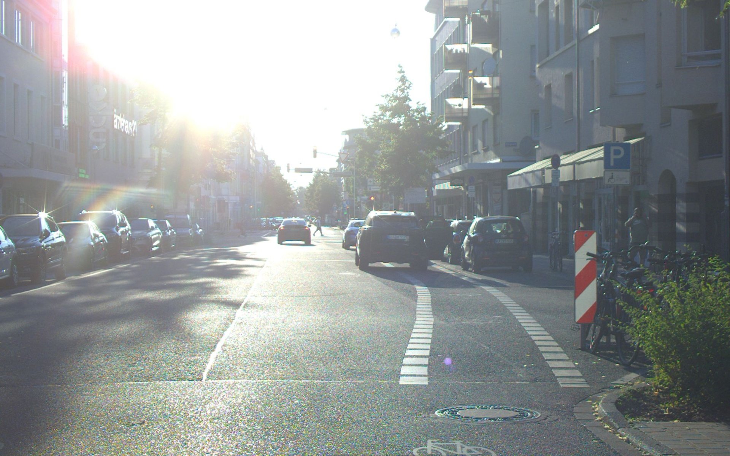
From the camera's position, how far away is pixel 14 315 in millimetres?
19858

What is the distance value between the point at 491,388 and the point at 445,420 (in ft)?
5.94

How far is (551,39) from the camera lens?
52.0 metres

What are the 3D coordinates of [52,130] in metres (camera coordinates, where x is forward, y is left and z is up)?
(52.32, 12.45, 3.71)

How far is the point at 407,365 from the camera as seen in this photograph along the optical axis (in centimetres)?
1289

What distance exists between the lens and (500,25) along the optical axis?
62.1 metres

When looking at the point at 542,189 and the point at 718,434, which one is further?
the point at 542,189

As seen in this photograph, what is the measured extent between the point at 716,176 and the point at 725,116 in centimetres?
181

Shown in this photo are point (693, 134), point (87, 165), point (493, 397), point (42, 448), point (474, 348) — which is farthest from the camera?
point (87, 165)

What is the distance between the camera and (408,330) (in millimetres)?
16942

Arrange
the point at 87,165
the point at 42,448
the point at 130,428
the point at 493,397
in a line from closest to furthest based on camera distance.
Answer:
the point at 42,448 → the point at 130,428 → the point at 493,397 → the point at 87,165

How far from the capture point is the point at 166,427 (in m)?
9.16

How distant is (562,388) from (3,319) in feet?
33.7

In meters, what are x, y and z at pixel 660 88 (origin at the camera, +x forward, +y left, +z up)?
(35.49, -8.11, 3.65)

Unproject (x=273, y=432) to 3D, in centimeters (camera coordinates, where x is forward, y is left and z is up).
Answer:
(899, 61, -143)

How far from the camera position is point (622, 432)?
904 centimetres

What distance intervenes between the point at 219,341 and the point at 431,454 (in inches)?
277

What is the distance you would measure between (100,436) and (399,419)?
218cm

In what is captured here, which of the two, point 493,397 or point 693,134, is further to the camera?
point 693,134

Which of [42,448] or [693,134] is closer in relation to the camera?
[42,448]

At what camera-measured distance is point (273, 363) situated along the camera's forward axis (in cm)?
1296

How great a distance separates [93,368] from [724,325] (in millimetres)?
6003

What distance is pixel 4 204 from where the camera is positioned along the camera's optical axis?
44.2m
